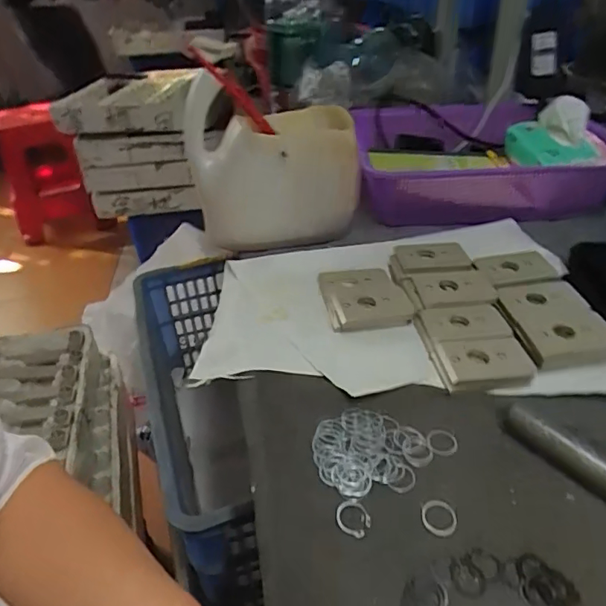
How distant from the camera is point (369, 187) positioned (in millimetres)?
625

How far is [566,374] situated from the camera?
452 mm

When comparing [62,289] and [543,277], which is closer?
[543,277]

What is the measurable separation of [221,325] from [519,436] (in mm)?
298

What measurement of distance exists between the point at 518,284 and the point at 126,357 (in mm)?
756

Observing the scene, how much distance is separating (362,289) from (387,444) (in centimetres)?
19.0

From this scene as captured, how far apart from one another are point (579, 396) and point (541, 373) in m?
0.036

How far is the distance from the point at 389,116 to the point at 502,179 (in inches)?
8.47

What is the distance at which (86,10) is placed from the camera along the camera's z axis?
2294 millimetres

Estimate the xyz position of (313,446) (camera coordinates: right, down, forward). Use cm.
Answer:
(0.8, 11.2, 40.1)

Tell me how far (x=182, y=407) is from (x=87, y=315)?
290 millimetres

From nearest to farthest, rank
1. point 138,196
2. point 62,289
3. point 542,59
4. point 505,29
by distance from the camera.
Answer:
point 542,59
point 505,29
point 138,196
point 62,289

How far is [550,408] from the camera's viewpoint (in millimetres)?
427

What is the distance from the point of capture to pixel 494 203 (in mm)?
649

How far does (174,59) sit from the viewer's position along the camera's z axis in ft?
5.832

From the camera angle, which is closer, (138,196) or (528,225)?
(528,225)

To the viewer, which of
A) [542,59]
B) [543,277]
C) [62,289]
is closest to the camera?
[543,277]

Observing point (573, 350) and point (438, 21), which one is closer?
point (573, 350)

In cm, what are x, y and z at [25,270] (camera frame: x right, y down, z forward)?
(-110.2, -12.9, 203.6)

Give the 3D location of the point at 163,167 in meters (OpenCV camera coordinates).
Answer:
(-0.439, -0.427, 1.613)

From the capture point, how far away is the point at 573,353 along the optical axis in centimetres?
45.8

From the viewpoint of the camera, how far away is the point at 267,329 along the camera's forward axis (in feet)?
1.696

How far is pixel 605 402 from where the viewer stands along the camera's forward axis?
1.392ft
